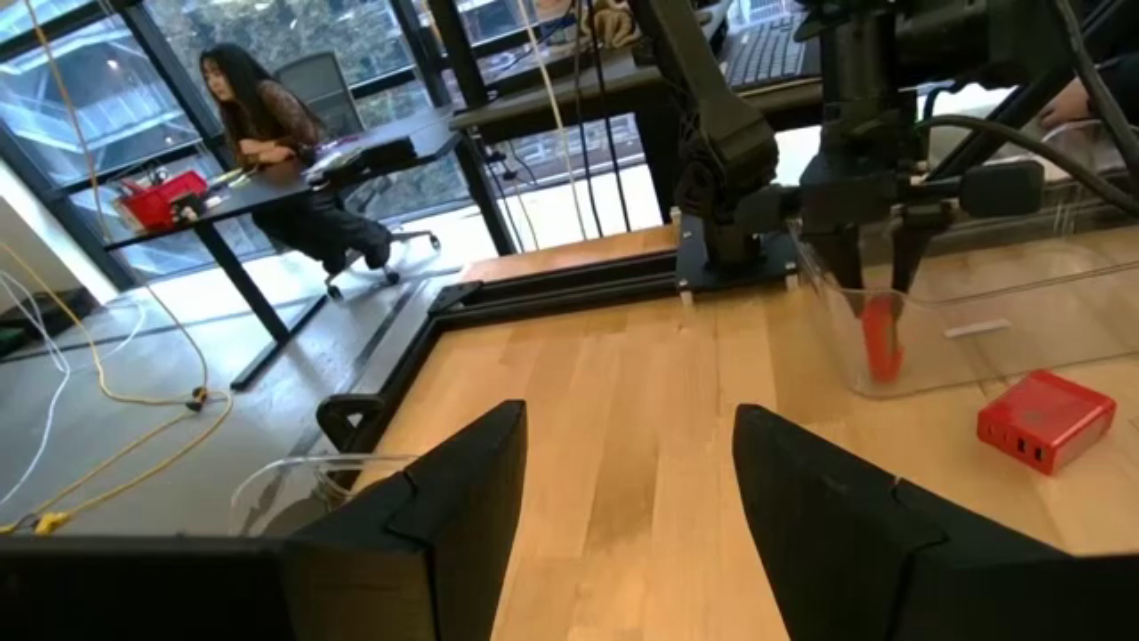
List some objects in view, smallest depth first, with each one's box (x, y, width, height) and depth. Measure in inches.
- red charger box: [977, 370, 139, 105], 13.7 in
- clear plastic bin: [799, 123, 340, 274], 14.7 in
- black desk: [105, 107, 408, 285], 80.6 in
- red basket: [121, 171, 87, 60], 86.9 in
- black office chair: [276, 52, 165, 247], 110.4 in

